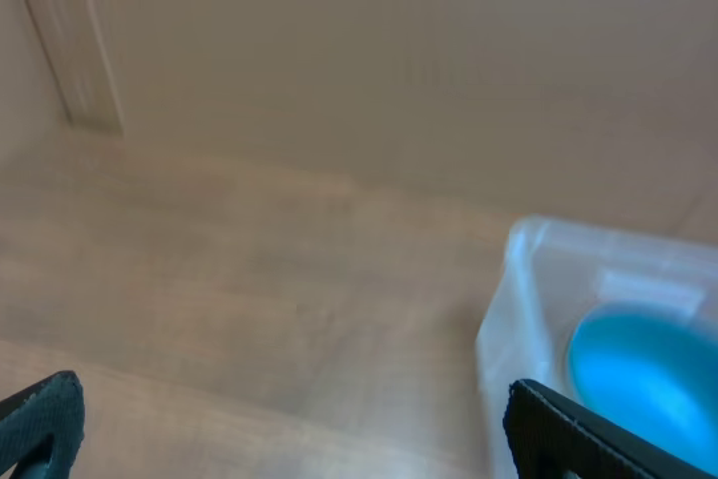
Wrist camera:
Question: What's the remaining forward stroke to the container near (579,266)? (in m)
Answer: The container near (579,266) is 0.273 m ahead.

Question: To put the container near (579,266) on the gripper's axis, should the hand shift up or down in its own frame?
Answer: The gripper should go down.

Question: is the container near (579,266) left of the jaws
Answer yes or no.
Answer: No.

